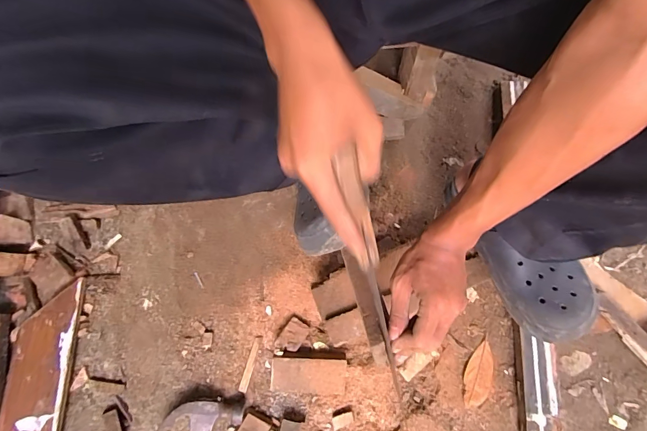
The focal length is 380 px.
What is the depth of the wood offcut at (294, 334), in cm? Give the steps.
Endpoints: (274, 340), (310, 340)
True size ≈ 5.8 cm
Size in the image = 310 - 274 = 36 px
Depth = focal length * true size / size in the image = 380 * 5.8 / 36 = 61.2 cm
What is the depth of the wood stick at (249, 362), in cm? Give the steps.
Endpoints: (260, 337), (241, 393)
True size ≈ 9.8 cm
Size in the image = sqrt((260 - 241)^2 + (393 - 337)^2) = 59 px
Depth = focal length * true size / size in the image = 380 * 9.8 / 59 = 63.1 cm
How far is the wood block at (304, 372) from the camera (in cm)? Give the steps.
Endpoints: (270, 374), (347, 374)
True size ≈ 12.3 cm
Size in the image = 347 - 270 = 77 px
Depth = focal length * true size / size in the image = 380 * 12.3 / 77 = 60.7 cm
